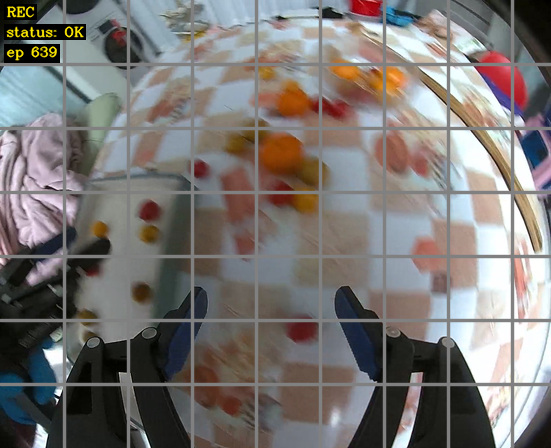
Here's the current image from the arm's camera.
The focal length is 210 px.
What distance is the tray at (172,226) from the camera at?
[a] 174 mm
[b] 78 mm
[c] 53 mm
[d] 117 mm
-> a
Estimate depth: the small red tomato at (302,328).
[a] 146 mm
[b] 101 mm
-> a
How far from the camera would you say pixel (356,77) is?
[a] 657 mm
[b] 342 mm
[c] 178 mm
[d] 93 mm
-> c
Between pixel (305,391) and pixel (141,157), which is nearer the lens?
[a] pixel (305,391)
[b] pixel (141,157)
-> a
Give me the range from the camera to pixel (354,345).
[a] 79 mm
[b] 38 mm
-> a
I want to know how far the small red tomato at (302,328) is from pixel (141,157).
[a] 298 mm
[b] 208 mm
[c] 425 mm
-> a
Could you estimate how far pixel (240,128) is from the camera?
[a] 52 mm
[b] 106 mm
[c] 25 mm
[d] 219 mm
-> d
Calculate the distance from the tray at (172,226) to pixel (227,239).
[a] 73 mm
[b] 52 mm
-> b
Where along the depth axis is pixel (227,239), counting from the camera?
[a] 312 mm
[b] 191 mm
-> b
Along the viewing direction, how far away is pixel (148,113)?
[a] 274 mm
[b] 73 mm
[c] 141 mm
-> a
